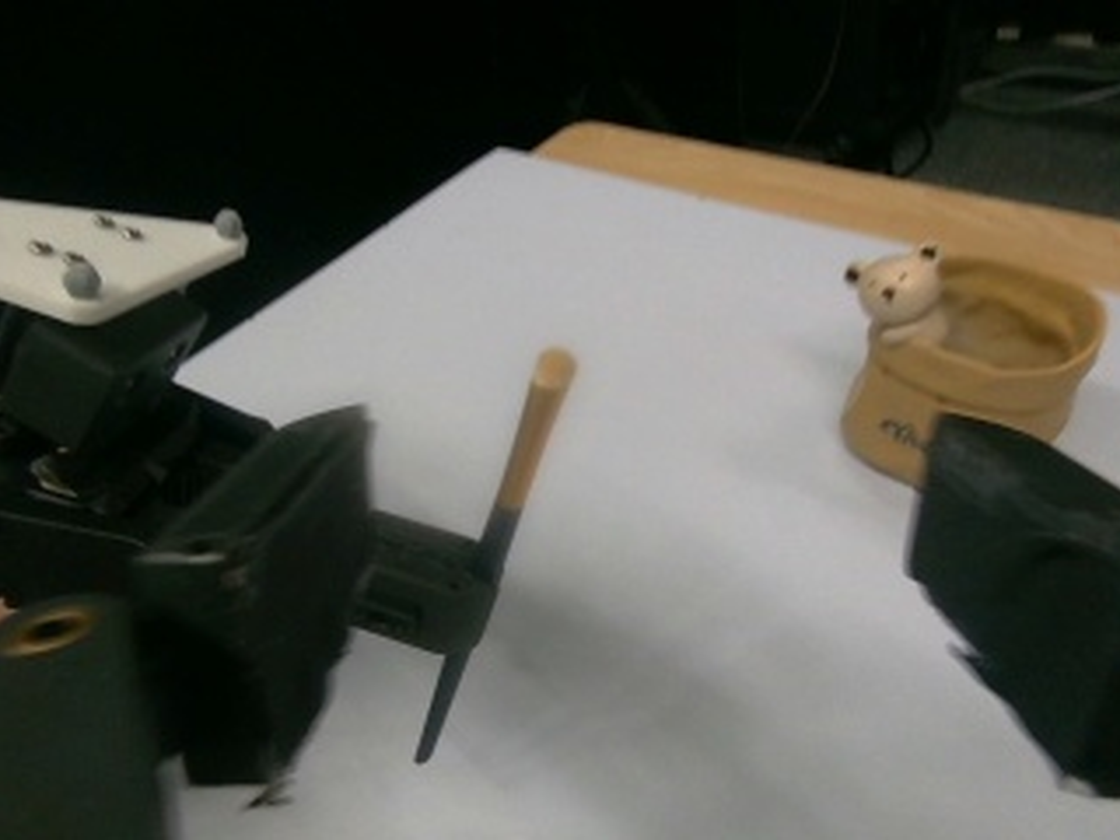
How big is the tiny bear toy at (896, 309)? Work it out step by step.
Real size ≈ 3.0 cm
Opposite edges: (891, 257), (900, 340)
Size in the image = √((900 − 891)² + (340 − 257)²) = 83 px
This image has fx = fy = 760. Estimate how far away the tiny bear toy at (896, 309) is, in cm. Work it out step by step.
Distance from the camera = focal length × real size ÷ size in the image = 760 × 3.0 ÷ 83 = 27.5 cm
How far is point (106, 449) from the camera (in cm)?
18.9
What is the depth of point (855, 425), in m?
0.32
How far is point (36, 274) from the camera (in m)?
0.16
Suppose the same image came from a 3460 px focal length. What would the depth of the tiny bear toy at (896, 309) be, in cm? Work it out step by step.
Distance from the camera = focal length × real size ÷ size in the image = 3460 × 3.0 ÷ 83 = 125.1 cm
